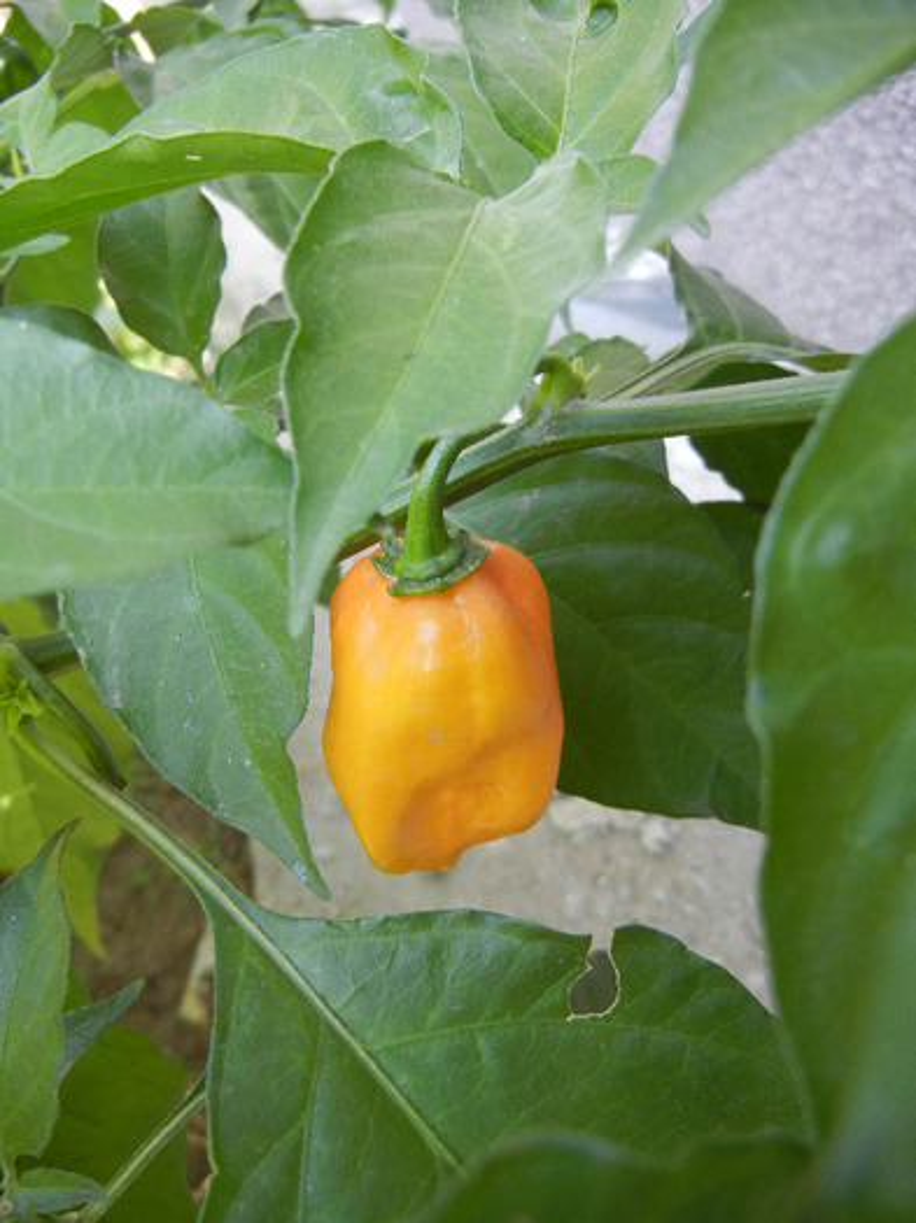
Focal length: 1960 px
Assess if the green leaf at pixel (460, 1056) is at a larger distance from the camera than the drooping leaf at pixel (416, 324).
yep
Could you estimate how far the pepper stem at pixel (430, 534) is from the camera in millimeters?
283
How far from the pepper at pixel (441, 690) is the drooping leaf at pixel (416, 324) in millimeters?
73
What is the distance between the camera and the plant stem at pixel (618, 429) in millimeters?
275
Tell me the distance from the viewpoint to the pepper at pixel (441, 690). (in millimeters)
283
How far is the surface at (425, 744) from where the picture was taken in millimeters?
288
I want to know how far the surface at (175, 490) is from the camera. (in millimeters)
215
